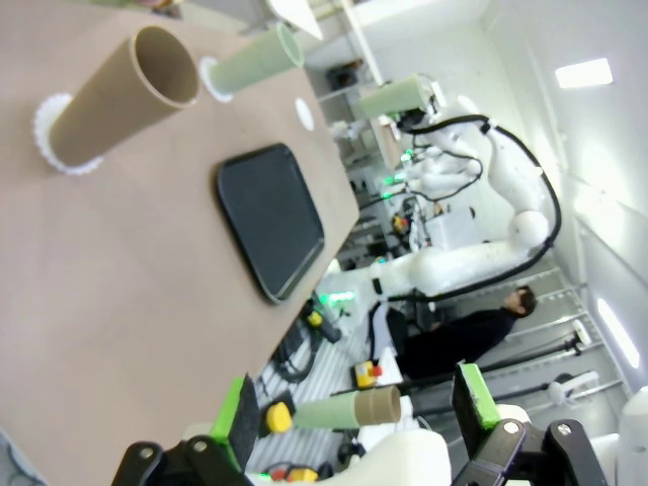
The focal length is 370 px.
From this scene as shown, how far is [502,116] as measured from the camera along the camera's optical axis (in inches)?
188.28

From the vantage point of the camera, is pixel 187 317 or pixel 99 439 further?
pixel 187 317

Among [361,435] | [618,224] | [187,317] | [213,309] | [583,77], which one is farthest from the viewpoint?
[618,224]

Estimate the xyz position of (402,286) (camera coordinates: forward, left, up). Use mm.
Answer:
(1121, -245, -114)

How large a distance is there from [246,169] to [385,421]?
610 mm

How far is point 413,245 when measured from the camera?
2.664m

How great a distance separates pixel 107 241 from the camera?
352 mm

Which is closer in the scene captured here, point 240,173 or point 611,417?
point 240,173

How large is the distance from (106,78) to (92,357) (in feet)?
0.840

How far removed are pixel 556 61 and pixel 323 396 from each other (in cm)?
389.3

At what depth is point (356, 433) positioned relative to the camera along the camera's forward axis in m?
1.016

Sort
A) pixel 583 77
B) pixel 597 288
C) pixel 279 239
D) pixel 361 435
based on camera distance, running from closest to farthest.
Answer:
pixel 279 239, pixel 361 435, pixel 583 77, pixel 597 288

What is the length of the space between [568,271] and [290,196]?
518.9 cm

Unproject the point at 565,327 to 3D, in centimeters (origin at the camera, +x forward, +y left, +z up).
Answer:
(382.3, -300.3, -97.1)

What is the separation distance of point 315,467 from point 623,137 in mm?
3282

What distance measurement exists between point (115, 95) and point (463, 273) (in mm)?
971

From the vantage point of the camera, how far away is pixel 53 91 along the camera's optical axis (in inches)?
11.93

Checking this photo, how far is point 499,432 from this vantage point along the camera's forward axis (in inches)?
3.30

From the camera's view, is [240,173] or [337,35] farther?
[337,35]

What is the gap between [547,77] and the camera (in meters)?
3.300

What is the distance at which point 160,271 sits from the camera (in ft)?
1.370

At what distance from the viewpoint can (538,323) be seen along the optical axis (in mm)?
4033

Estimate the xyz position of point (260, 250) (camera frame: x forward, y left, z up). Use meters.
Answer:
(0.631, 0.108, -0.002)
